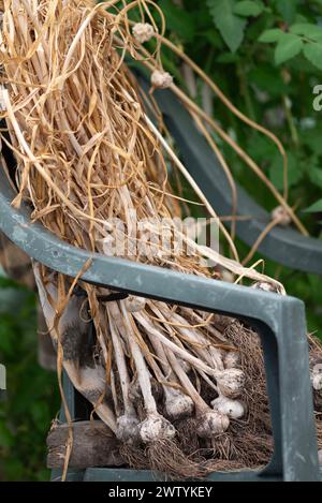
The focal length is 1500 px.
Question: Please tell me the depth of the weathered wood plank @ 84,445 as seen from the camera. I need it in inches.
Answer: About 80.0 in

